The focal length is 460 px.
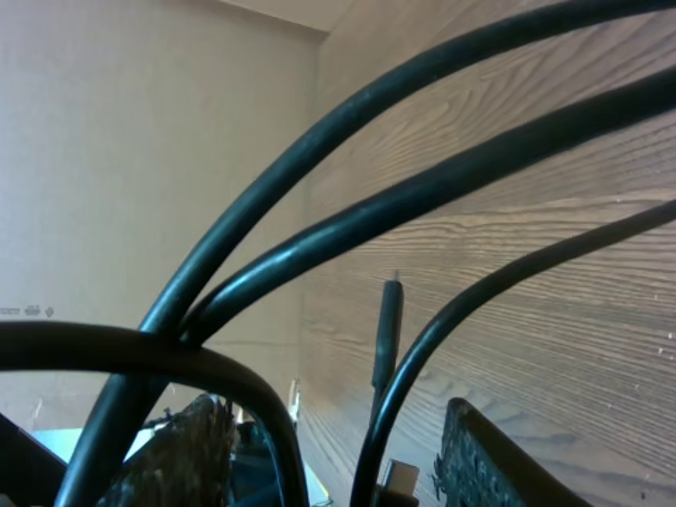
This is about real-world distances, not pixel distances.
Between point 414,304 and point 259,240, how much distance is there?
446 millimetres

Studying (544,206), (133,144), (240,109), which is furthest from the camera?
(240,109)

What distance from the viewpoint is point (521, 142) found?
0.07 meters

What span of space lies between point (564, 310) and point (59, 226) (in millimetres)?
764

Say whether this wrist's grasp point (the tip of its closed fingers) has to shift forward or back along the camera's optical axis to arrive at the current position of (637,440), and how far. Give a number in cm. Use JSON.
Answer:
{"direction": "forward", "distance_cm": 17.5}

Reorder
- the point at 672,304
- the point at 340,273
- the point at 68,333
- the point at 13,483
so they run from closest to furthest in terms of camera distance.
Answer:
the point at 68,333, the point at 13,483, the point at 672,304, the point at 340,273

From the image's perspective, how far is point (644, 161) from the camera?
27.6 centimetres

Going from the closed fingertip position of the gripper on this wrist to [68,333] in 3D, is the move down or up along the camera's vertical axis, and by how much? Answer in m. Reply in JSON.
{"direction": "up", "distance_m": 0.023}

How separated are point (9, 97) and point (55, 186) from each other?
0.508ft

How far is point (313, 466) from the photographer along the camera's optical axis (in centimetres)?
80.8

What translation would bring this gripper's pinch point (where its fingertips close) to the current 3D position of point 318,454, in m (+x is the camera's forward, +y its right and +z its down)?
(0.686, -0.033, 0.308)

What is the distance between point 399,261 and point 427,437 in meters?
0.20

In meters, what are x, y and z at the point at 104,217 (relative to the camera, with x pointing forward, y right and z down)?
(0.784, -0.399, -0.062)

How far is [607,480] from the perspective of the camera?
28.6cm

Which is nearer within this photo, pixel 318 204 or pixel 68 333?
pixel 68 333

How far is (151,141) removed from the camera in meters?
0.81

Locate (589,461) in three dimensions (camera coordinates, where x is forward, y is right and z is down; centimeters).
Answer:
(30.0, 16.7, 13.8)

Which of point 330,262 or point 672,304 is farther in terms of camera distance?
point 330,262

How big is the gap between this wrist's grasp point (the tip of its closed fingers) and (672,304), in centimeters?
24.8

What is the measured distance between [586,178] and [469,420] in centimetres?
29.0

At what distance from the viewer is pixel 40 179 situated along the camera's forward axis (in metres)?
0.75

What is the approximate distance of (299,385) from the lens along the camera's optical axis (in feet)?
2.96

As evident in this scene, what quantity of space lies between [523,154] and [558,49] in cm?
34.3

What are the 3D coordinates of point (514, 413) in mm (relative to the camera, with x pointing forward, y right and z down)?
(364, 142, 128)

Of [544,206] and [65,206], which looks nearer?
[544,206]

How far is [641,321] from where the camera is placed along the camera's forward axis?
27.2 centimetres

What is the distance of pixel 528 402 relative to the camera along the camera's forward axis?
0.35 meters
